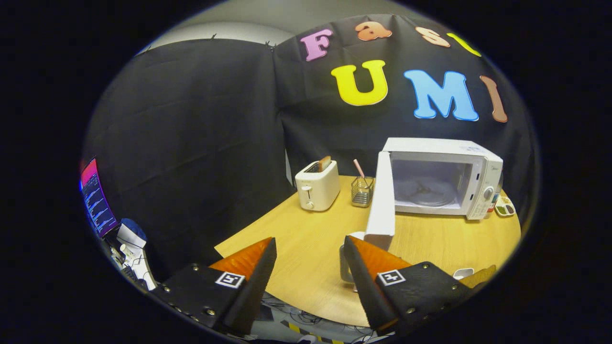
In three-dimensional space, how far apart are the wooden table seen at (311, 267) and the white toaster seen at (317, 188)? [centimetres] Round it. 30 cm
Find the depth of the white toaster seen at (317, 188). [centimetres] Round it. 53 cm
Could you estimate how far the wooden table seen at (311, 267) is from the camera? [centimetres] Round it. 34 cm
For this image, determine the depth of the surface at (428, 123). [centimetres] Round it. 53 cm
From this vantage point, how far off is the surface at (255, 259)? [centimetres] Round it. 10 cm
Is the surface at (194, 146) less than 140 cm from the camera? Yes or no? Yes
